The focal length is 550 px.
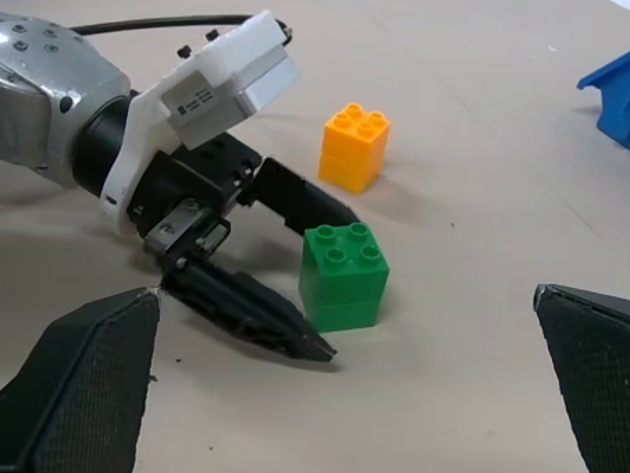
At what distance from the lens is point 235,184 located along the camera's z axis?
0.240 meters

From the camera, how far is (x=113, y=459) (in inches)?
2.94

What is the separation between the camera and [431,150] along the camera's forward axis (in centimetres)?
38.3

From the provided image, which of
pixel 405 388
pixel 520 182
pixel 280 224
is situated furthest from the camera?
pixel 520 182

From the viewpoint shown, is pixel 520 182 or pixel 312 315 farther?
pixel 520 182

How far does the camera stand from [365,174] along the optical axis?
322 mm

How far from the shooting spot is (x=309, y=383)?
0.222m

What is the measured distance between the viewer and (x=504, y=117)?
443 mm

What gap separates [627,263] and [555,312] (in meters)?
0.264

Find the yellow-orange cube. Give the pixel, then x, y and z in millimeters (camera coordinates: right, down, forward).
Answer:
(356, 143), at (23, -52, 312)

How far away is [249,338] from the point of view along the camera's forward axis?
23.0 centimetres

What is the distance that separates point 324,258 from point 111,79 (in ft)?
0.396

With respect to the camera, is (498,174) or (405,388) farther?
(498,174)

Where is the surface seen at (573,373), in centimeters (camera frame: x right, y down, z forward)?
(4.1, 2.2, 8.9)

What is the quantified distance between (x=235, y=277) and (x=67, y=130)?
0.093 meters

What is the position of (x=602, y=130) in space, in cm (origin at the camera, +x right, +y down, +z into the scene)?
(22.9, -8.5, 44.4)

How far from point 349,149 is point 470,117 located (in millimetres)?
162

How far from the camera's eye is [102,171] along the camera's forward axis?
231 mm

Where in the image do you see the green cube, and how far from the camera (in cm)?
(344, 276), 22.5 cm
